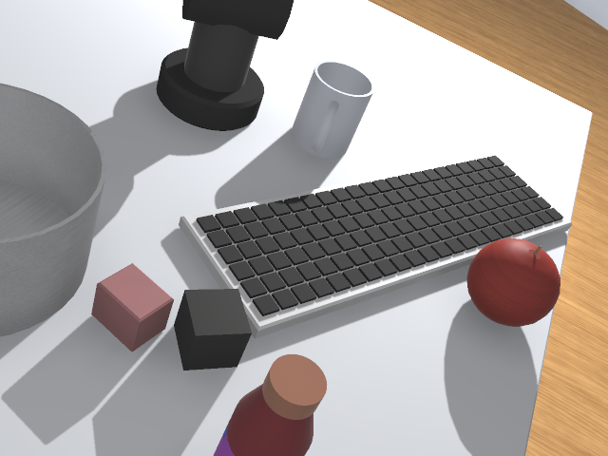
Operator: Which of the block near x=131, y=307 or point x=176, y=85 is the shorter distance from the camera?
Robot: The block near x=131, y=307
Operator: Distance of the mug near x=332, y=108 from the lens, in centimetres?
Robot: 68.3 centimetres
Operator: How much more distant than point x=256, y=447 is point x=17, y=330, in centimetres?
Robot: 11.7 centimetres
